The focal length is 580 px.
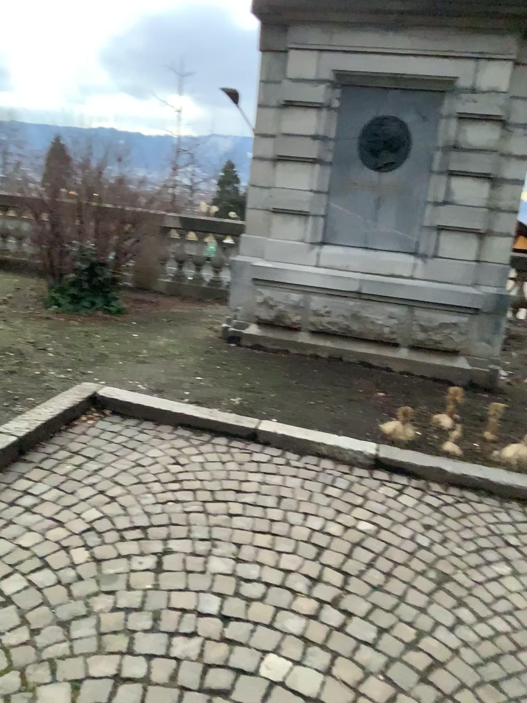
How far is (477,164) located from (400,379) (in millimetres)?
1802

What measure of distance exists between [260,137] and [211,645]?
403 centimetres

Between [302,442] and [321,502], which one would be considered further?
[302,442]

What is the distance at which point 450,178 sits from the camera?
180 inches

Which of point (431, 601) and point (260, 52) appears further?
point (260, 52)

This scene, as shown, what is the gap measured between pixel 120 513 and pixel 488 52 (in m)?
4.16

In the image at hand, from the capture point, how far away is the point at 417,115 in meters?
4.63

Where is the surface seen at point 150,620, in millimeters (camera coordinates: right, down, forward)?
(-385, 954, 2000)

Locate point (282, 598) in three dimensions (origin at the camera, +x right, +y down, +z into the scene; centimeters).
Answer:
(8, 96, 218)

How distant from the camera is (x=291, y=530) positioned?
2625 mm

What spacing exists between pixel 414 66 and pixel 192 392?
3022mm

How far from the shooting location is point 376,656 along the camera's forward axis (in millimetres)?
1963

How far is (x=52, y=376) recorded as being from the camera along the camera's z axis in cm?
385

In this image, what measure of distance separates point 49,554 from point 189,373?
2107mm

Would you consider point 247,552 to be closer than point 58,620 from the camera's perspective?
No

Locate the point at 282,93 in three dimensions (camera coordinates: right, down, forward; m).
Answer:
(0.17, -2.05, 4.76)

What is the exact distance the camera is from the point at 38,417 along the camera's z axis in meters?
3.23

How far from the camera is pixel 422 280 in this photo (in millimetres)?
4785

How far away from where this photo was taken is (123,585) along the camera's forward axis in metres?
2.15

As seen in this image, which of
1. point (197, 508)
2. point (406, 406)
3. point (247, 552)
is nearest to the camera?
point (247, 552)

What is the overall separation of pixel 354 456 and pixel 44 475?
5.50 ft

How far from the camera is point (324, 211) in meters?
4.94

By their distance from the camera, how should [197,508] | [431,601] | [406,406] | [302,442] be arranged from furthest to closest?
[406,406]
[302,442]
[197,508]
[431,601]
